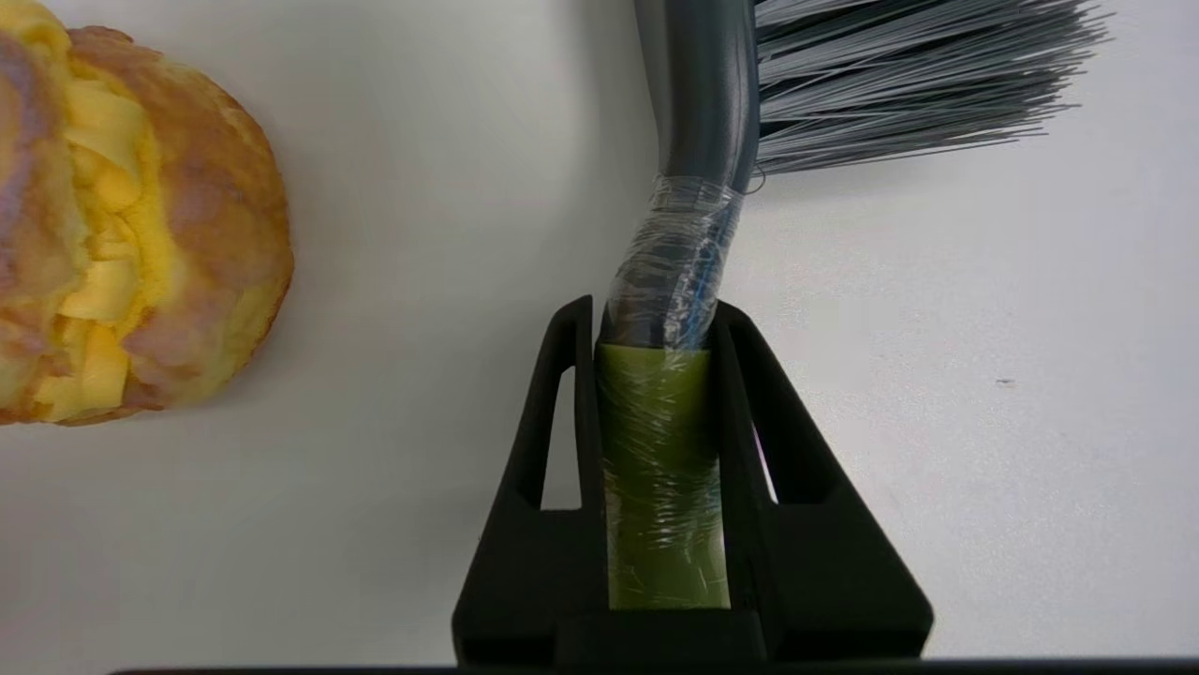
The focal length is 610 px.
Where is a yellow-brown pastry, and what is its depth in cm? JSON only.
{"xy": [121, 226], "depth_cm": 10.5}
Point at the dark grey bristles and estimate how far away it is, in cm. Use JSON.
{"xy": [898, 79], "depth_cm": 11.6}
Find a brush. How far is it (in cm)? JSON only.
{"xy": [663, 469], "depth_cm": 10.3}
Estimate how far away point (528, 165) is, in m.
0.142
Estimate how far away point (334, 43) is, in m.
0.137
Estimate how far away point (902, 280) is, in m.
0.150
